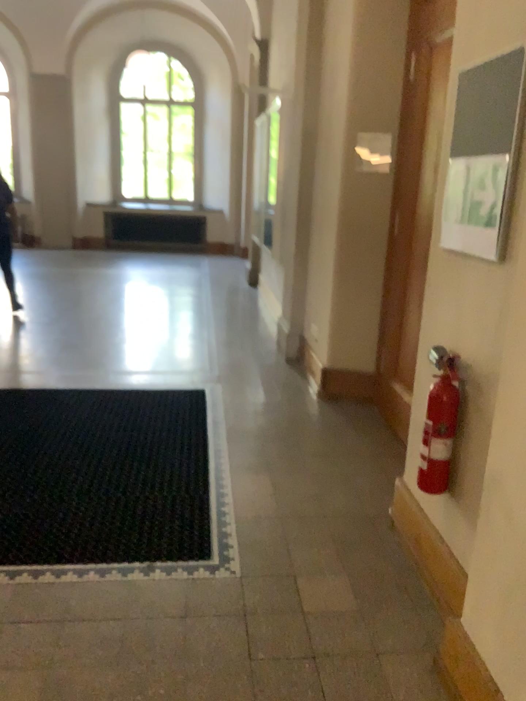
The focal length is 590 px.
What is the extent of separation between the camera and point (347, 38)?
3539mm

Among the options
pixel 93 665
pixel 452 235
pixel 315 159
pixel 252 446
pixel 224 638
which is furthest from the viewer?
pixel 315 159

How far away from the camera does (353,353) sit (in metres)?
4.02

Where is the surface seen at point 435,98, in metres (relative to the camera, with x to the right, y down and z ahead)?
(0.66, -0.93, 2.24)

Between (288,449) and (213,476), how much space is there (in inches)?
20.4

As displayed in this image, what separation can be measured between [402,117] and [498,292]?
224 centimetres

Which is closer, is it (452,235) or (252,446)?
(452,235)

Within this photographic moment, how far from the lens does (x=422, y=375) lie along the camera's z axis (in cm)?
216

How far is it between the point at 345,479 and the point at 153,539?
104 centimetres

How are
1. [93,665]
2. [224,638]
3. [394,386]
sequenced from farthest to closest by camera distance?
[394,386] → [224,638] → [93,665]

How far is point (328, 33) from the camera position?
4.01 meters

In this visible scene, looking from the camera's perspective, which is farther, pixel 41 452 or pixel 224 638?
pixel 41 452

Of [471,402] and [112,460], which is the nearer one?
[471,402]

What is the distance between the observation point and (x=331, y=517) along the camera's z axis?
8.54 feet

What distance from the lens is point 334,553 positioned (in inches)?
92.2

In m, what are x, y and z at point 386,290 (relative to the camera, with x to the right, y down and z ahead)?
(0.80, -0.34, 3.79)

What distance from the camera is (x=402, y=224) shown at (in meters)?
3.57

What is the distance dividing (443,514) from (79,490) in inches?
64.0

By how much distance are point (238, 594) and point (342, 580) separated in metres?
0.39

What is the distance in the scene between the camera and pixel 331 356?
13.2 ft

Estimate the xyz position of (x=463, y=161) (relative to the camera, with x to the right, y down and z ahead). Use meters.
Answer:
(0.67, -0.60, 1.96)

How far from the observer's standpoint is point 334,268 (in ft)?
12.7

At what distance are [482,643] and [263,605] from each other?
0.76 meters
